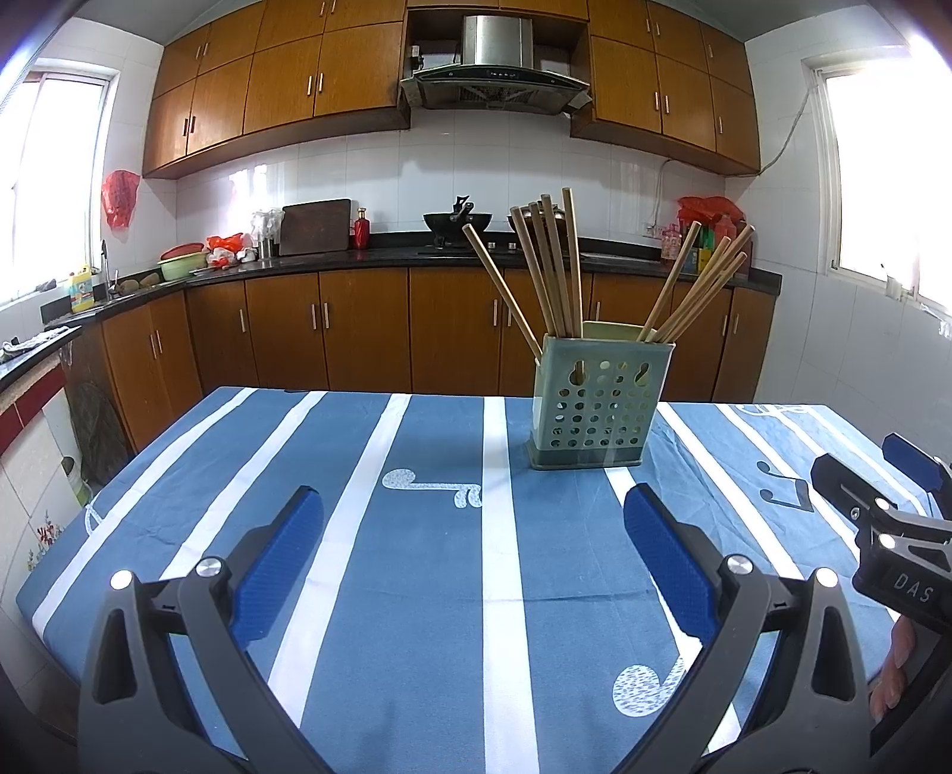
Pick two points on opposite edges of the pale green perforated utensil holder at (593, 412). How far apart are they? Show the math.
Physical span ≈ 15.7 cm
Opposite edges: (592, 467), (609, 322)
Span in pixels = sqrt((609 - 592)^2 + (467 - 322)^2) = 146 px
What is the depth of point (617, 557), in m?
0.260
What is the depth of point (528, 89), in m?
1.271
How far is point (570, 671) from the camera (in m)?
0.172
